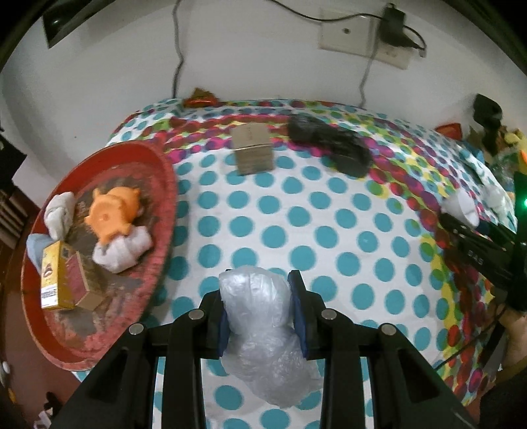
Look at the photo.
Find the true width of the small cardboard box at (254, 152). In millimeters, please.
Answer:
About 43 millimeters.
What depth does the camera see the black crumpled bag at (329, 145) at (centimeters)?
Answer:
The black crumpled bag at (329, 145) sits about 20.7 centimeters away.
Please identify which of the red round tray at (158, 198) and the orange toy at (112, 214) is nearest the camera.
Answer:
Pretty sure it's the orange toy.
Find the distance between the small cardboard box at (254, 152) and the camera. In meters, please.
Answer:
It's roughly 0.211 meters from the lens.
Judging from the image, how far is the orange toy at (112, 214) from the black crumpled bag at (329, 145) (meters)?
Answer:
Roughly 0.239 meters.
